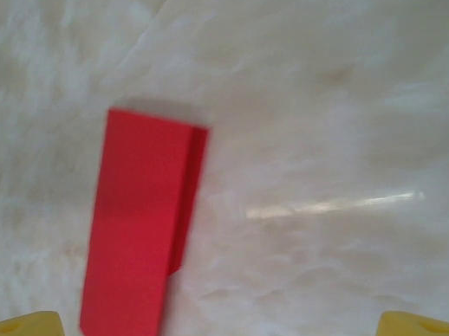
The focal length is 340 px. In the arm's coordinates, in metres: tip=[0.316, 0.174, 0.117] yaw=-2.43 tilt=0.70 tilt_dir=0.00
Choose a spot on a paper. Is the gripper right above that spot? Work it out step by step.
Paper: pixel (136, 249)
Going straight down, the gripper lands at: (325, 262)
Error right in the picture ≈ -0.118 m
Error up in the picture ≈ 0.000 m
Picture right, in the arm's axes = (cos(yaw), sin(yaw)) = (cos(-2.43), sin(-2.43)) = (-0.757, -0.653)
Picture up, in the arm's axes = (-sin(yaw), cos(yaw)) = (0.653, -0.757)
Move = error right × picture right + error up × picture up = -0.118 × (-0.757, -0.653) + 0.000 × (0.653, -0.757) = (0.089, 0.077) m
New position = tip + move = (0.316, 0.174) + (0.089, 0.077) = (0.405, 0.251) m
Length of the move = √(0.089² + 0.077²) = 0.118 m
Lined up (within 0.02 m)? 0.118 ≥ 0.02, so no
